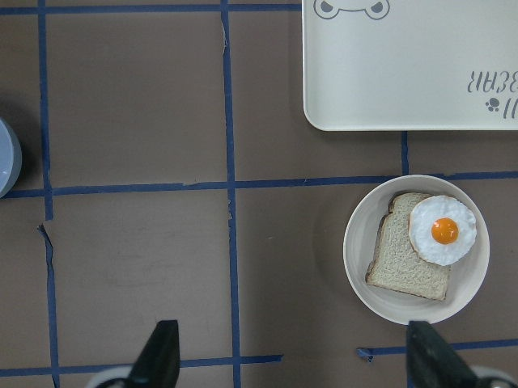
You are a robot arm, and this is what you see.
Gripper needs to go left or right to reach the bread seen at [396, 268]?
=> right
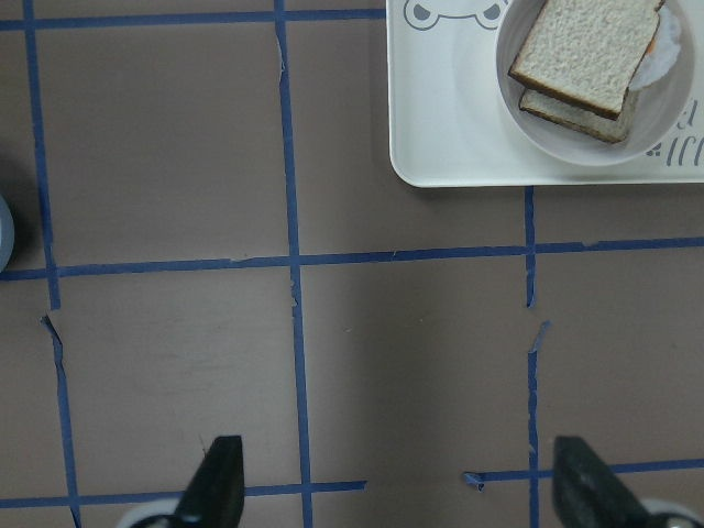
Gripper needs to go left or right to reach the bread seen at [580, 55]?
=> right
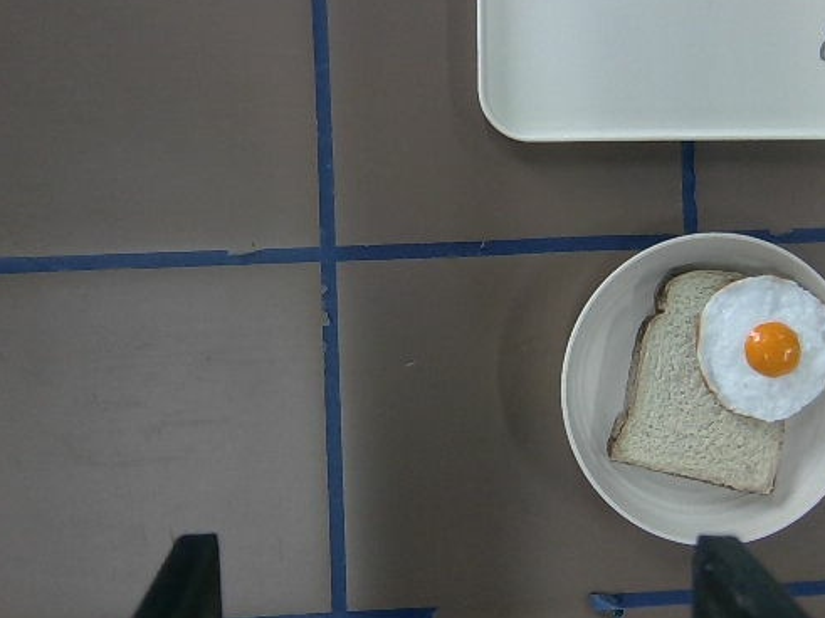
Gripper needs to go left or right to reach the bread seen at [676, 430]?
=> right
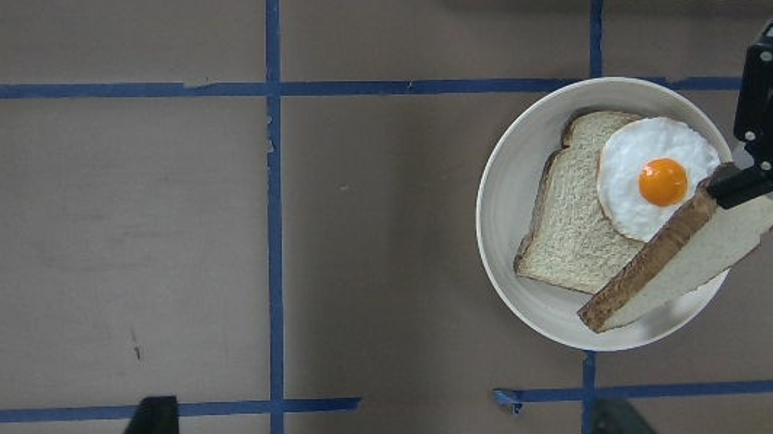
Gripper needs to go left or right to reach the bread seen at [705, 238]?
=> right
